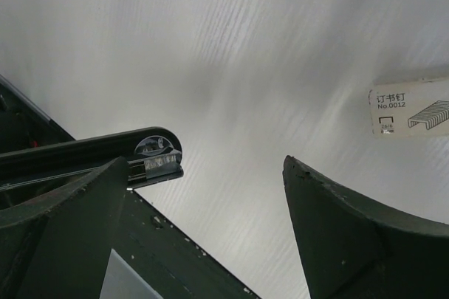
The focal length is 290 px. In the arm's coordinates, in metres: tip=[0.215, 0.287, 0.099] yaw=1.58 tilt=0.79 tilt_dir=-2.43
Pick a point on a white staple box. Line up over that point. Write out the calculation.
White staple box: pixel (411, 115)
Going straight down, the gripper lands at: (269, 123)
Gap right in the picture ≈ 0.087 m
Gap up in the picture ≈ 0.023 m
Picture right, in the arm's axes = (cos(yaw), sin(yaw)) = (cos(1.58), sin(1.58)) = (-0.009, 1.000)
Picture up, in the arm's axes = (-sin(yaw), cos(yaw)) = (-1.000, -0.009)
Move = gap right × picture right + gap up × picture up = 0.087 × (-0.009, 1.000) + 0.023 × (-1.000, -0.009) = (-0.024, 0.087) m
New position = tip + move = (0.215, 0.287) + (-0.024, 0.087) = (0.191, 0.374) m
Length of the move = √((-0.024)² + 0.087²) = 0.090 m
Already lined up (within 0.02 m)? 0.090 ≥ 0.02, so no
